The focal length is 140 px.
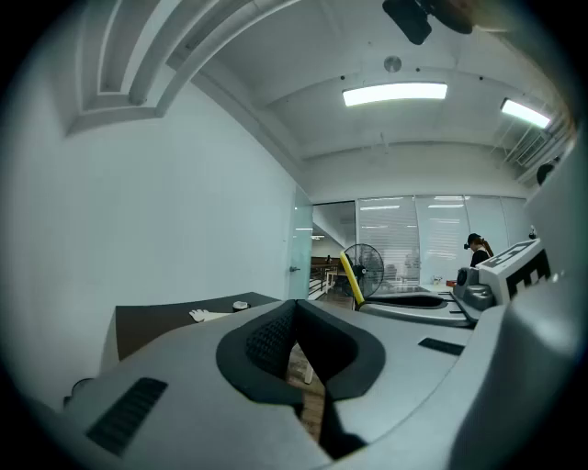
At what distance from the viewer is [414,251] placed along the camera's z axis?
229.9 centimetres

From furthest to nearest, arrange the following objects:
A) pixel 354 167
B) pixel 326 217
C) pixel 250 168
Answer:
pixel 326 217 > pixel 354 167 > pixel 250 168

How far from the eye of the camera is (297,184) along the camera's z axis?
2643mm

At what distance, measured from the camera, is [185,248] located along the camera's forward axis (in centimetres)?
87.2

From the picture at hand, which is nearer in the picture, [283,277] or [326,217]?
[283,277]

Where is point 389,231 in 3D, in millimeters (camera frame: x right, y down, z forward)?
(1937, -56, 2567)

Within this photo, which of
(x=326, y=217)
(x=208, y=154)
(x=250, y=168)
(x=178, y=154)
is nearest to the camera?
(x=178, y=154)

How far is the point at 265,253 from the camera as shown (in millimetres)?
1757

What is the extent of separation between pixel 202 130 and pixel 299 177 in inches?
101.51

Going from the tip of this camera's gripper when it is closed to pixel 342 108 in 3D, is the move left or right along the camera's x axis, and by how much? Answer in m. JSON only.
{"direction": "right", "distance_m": 0.842}

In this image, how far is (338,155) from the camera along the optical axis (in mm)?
3197

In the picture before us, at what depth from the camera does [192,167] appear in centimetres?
89.0

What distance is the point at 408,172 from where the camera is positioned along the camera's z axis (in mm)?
2483

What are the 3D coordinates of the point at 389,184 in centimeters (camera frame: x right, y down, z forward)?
(206.8, -110.2, 264.6)

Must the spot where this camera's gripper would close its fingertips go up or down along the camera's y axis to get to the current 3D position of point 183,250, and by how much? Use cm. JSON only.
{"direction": "down", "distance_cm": 6.3}

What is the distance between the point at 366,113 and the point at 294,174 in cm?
197.9

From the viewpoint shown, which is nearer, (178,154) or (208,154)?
(178,154)

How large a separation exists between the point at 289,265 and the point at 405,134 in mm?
3760

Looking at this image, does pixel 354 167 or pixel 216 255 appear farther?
pixel 354 167

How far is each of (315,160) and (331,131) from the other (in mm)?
935

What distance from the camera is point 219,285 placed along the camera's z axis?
1124 mm

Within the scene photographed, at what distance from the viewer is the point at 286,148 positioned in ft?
8.426

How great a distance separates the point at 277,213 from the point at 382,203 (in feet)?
7.481

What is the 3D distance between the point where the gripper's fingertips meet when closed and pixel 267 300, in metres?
1.287

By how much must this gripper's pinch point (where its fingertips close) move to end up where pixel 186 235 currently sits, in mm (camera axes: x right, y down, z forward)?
(-831, -46, 774)

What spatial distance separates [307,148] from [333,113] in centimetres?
108.2

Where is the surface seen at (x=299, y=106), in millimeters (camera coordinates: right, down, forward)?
(58, -2282, 1957)
